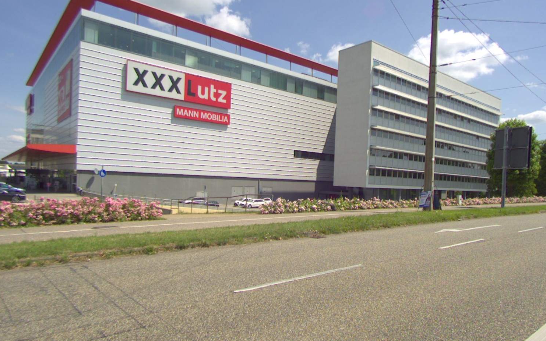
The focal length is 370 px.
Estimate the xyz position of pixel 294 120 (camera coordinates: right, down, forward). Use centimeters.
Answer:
(435, -987, 7524)

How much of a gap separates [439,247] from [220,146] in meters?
57.1

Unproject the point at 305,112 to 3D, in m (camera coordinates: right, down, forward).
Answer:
(6.85, -11.75, 77.21)

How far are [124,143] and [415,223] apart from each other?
48547mm

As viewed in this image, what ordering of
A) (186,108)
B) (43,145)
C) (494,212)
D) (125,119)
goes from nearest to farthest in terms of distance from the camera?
1. (494,212)
2. (43,145)
3. (125,119)
4. (186,108)

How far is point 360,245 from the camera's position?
9175mm

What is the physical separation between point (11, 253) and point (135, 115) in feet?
170

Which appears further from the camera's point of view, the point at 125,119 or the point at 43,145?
the point at 125,119

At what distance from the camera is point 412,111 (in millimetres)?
72086

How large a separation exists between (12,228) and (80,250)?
177 inches

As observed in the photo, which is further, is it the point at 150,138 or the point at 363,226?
the point at 150,138

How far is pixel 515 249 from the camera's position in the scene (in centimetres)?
859

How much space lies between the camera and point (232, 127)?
65818 mm

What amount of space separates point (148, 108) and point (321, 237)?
5137cm

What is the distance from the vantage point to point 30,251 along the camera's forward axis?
6835 millimetres

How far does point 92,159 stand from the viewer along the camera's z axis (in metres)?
51.3

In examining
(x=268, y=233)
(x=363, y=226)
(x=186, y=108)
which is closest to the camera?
(x=268, y=233)

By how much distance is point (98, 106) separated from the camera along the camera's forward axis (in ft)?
170

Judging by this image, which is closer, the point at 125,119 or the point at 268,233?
the point at 268,233

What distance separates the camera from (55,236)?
8.72 meters

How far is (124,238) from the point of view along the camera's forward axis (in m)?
8.32

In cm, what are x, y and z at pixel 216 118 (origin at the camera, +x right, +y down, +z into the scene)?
(-975, -865, 6328)

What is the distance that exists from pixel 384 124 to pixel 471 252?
6093 cm
